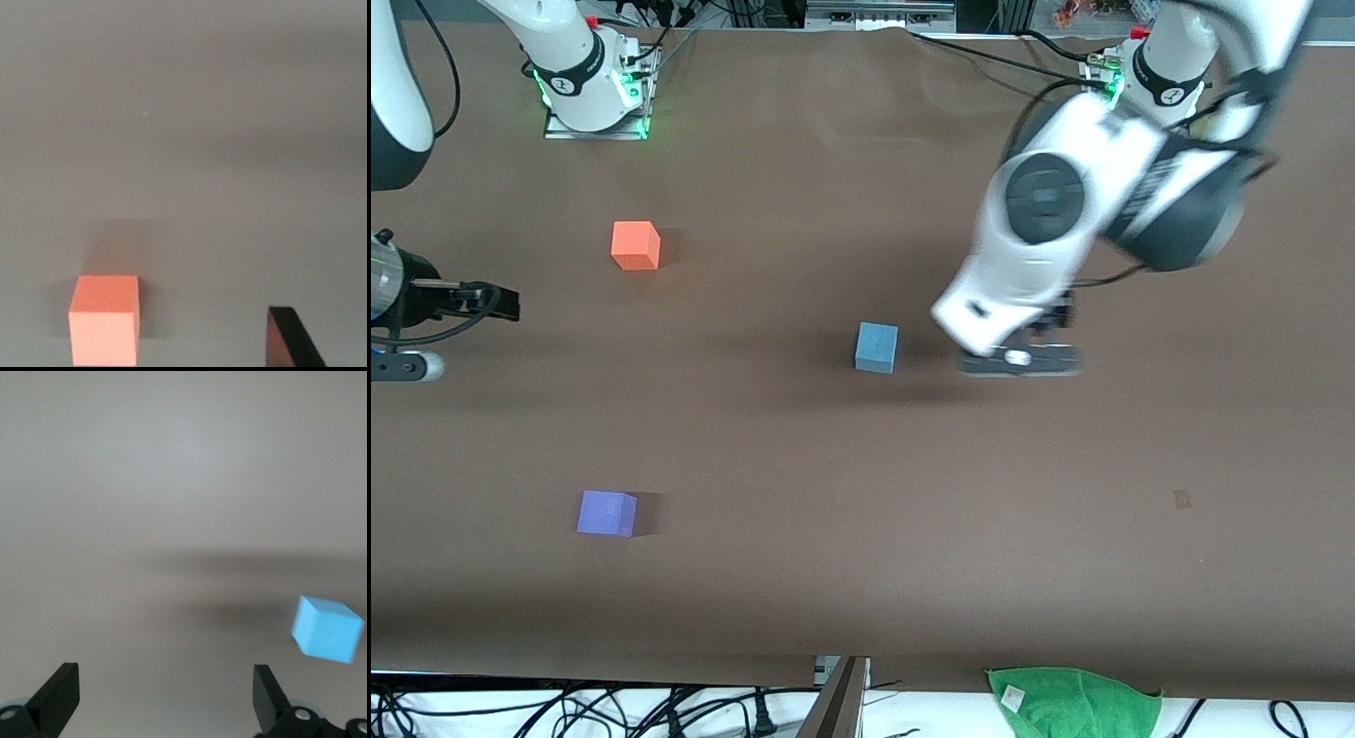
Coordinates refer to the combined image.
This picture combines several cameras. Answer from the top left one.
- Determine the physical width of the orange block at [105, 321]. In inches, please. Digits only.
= 2.6
